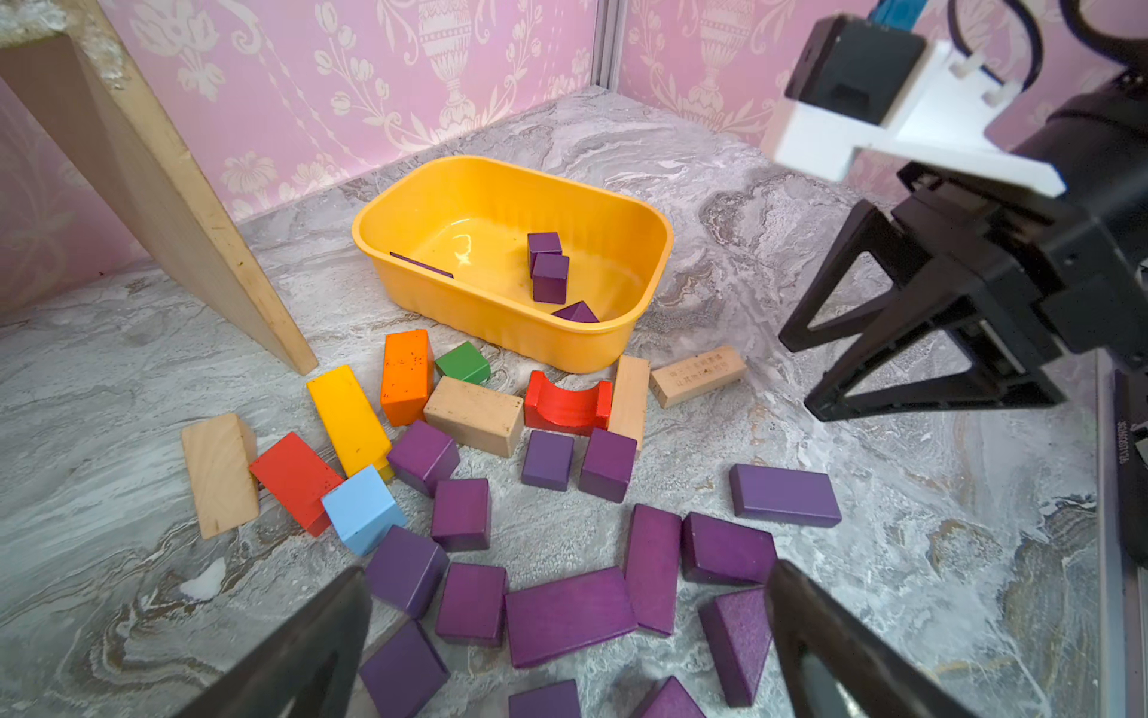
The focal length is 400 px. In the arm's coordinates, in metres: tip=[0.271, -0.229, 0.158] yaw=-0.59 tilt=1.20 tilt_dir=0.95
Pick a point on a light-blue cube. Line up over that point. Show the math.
Light-blue cube: at (365, 512)
Going straight down, the gripper lands at: (553, 658)
Offset right in the picture ≈ -0.104 m
Offset up in the picture ≈ 0.060 m
Picture right, in the arm's axes = (cos(yaw), sin(yaw)) = (cos(-0.59), sin(-0.59)) = (0.831, -0.556)
Picture up, in the arm's axes = (-sin(yaw), cos(yaw)) = (0.556, 0.831)
Move = offset right × picture right + offset up × picture up = -0.104 × (0.831, -0.556) + 0.060 × (0.556, 0.831) = (-0.053, 0.108) m
Target = tip + move = (0.271, -0.229) + (-0.053, 0.108) = (0.218, -0.121) m
Distance to move = √((-0.053)² + 0.108²) = 0.120 m
Lined up to begin with (within 0.02 m)? 0.120 ≥ 0.02, so no
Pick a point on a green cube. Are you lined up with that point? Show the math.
Green cube: at (464, 365)
Going straight down, the gripper lands at: (553, 658)
Offset right in the picture ≈ -0.070 m
Offset up in the picture ≈ 0.170 m
Picture right, in the arm's axes = (cos(yaw), sin(yaw)) = (cos(-0.59), sin(-0.59)) = (0.831, -0.556)
Picture up, in the arm's axes = (-sin(yaw), cos(yaw)) = (0.556, 0.831)
Move = offset right × picture right + offset up × picture up = -0.070 × (0.831, -0.556) + 0.170 × (0.556, 0.831) = (0.036, 0.180) m
Target = tip + move = (0.271, -0.229) + (0.036, 0.180) = (0.307, -0.049) m
Distance to move = √(0.036² + 0.180²) = 0.184 m
Lined up (within 0.02 m)? 0.184 ≥ 0.02, so no
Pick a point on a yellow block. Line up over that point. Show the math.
Yellow block: at (348, 417)
Going straight down, the gripper lands at: (553, 658)
Offset right in the picture ≈ -0.140 m
Offset up in the picture ≈ 0.125 m
Picture right, in the arm's axes = (cos(yaw), sin(yaw)) = (cos(-0.59), sin(-0.59)) = (0.831, -0.556)
Picture up, in the arm's axes = (-sin(yaw), cos(yaw)) = (0.556, 0.831)
Move = offset right × picture right + offset up × picture up = -0.140 × (0.831, -0.556) + 0.125 × (0.556, 0.831) = (-0.047, 0.182) m
Target = tip + move = (0.271, -0.229) + (-0.047, 0.182) = (0.224, -0.047) m
Distance to move = √((-0.047)² + 0.182²) = 0.188 m
Lined up to begin with (within 0.02 m)? 0.188 ≥ 0.02, so no
